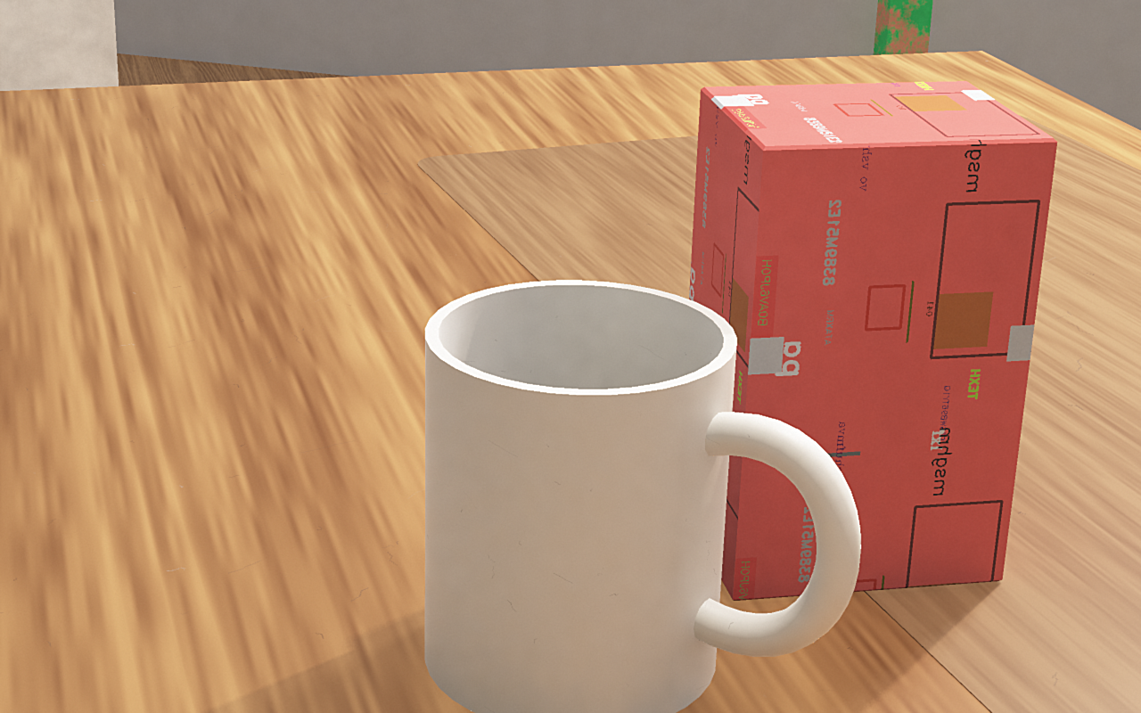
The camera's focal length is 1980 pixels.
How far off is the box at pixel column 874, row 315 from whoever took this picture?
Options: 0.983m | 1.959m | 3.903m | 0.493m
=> 0.493m
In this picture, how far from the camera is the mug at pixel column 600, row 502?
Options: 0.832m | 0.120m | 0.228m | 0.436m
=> 0.436m
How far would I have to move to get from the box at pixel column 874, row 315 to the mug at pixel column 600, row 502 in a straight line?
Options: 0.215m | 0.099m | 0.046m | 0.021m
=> 0.099m
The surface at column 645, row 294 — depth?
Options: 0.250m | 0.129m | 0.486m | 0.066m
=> 0.486m
